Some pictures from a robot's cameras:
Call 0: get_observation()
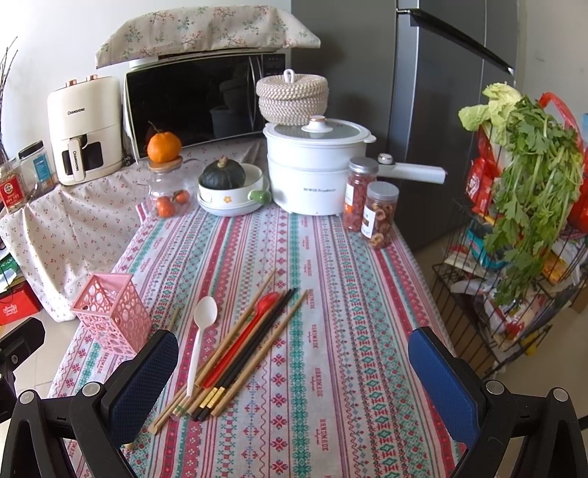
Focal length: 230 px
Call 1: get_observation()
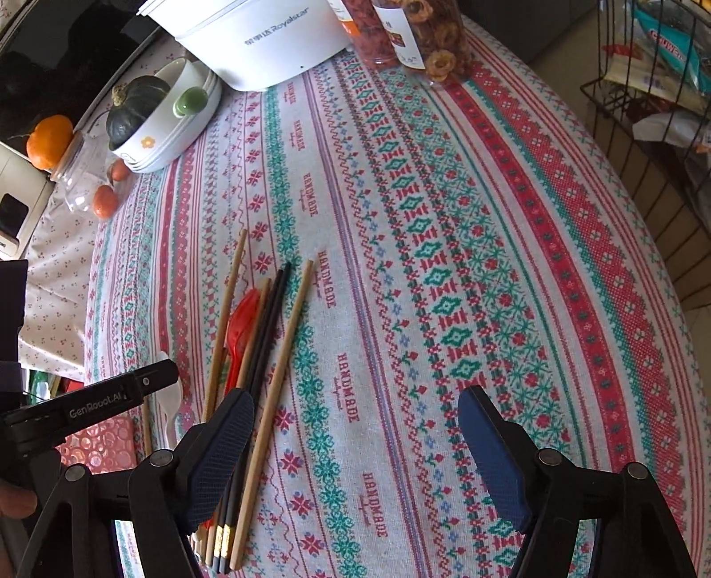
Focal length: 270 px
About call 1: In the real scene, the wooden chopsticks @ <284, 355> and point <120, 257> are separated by 30.8 cm, point to point.
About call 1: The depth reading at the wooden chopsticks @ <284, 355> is 20.6 cm.
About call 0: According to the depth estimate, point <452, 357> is 8.0 cm from the camera.
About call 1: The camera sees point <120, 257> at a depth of 34.3 cm.
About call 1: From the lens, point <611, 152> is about 28.2 cm away.
